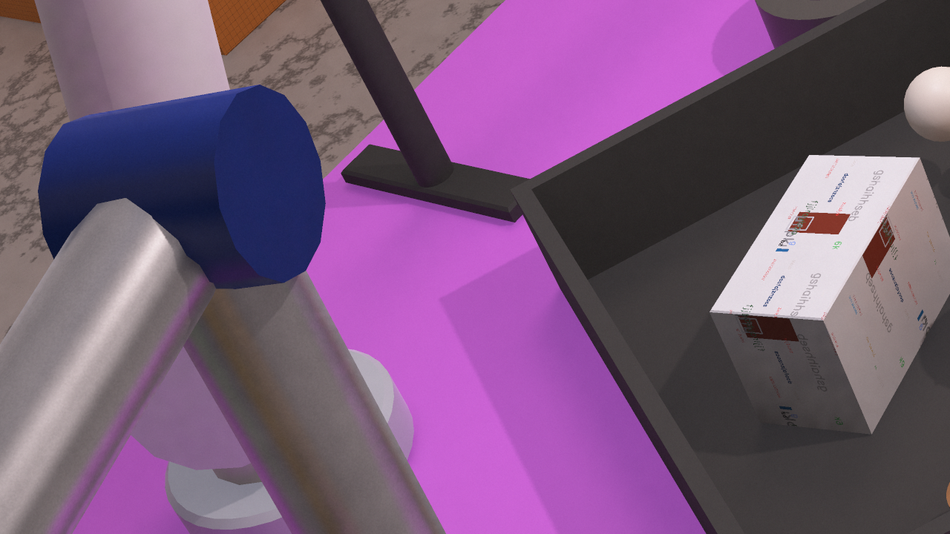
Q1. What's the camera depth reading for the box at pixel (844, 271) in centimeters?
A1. 114 centimetres.

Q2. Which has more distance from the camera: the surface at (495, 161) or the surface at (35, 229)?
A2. The surface at (35, 229).

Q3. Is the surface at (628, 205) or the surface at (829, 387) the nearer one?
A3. The surface at (829, 387).

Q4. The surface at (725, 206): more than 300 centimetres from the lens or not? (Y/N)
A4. N.

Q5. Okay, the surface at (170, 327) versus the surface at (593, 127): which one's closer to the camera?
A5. The surface at (170, 327).

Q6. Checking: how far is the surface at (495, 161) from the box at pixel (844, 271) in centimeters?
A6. 40 centimetres.

